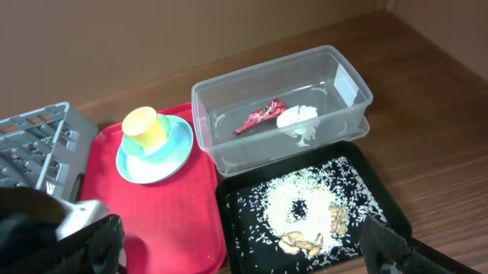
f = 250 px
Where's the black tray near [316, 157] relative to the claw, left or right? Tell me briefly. Measured against the claw, the black tray near [316, 157] lies right.
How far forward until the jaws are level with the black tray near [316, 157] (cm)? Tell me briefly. The approach-axis offset between the TCP and the black tray near [316, 157] is 33.8 cm.
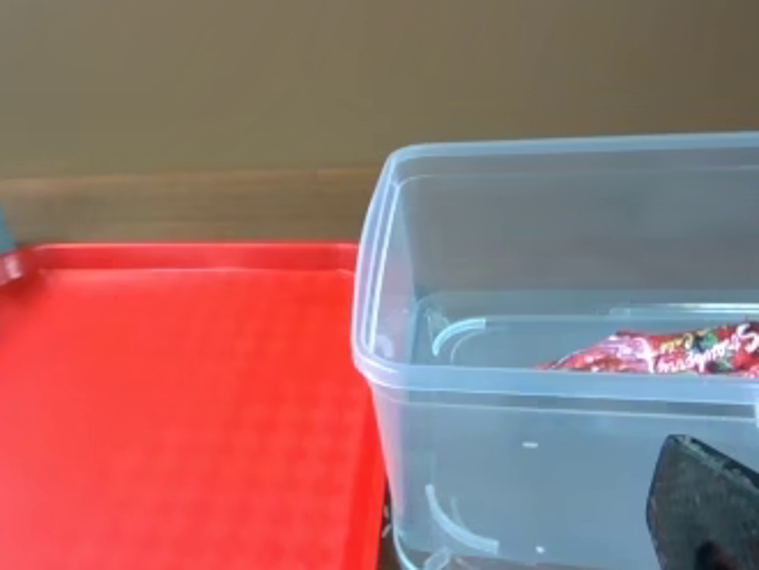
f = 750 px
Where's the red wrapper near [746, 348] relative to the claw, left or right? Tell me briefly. Measured against the claw, the red wrapper near [746, 348] lies right.
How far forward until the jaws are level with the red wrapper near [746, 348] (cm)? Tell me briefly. The approach-axis offset between the TCP and the red wrapper near [746, 348] is 21.4 cm.
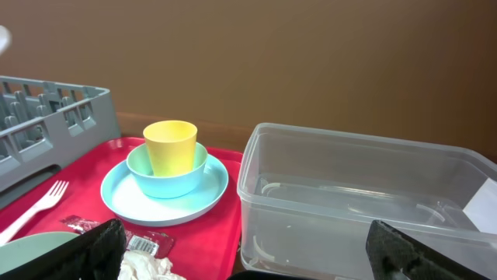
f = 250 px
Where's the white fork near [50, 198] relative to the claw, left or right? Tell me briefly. Measured against the claw, the white fork near [50, 198] lies left.
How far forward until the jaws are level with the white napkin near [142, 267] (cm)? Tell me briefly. The approach-axis offset between the TCP and the white napkin near [142, 267] is 8.8 cm.
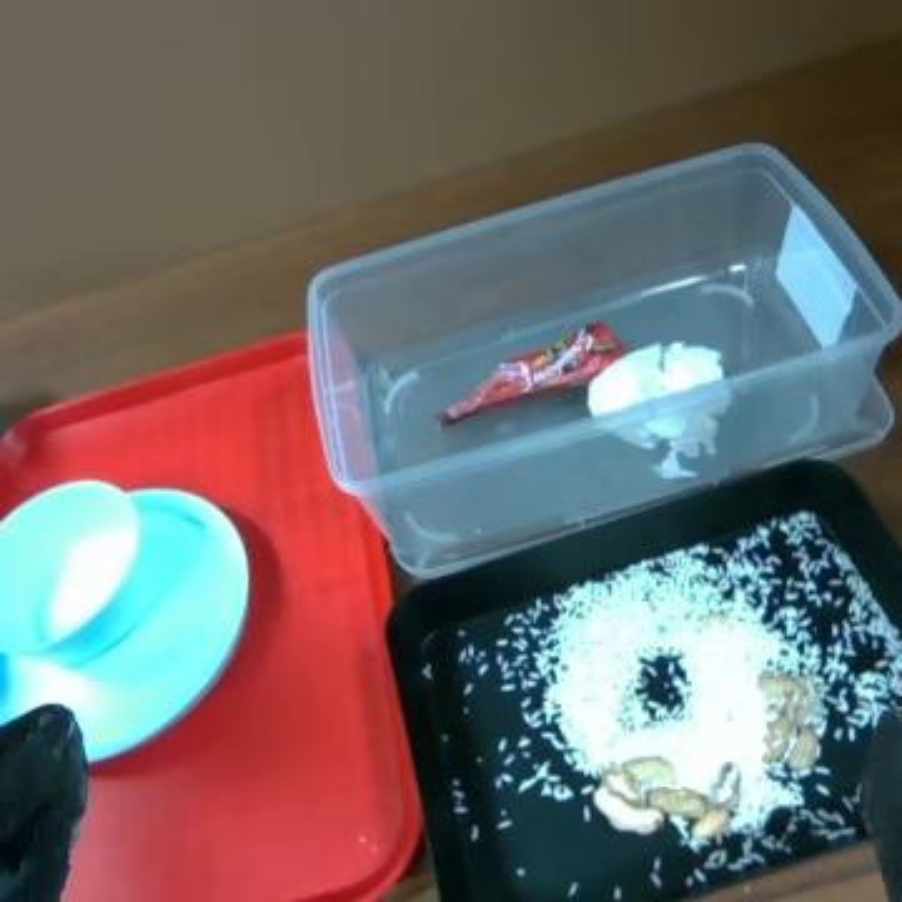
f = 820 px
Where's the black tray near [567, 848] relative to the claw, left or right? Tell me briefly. Measured against the claw, the black tray near [567, 848] lies right.
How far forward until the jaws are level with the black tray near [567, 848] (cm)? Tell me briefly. The approach-axis offset between the TCP and the black tray near [567, 848] is 20.7 cm.
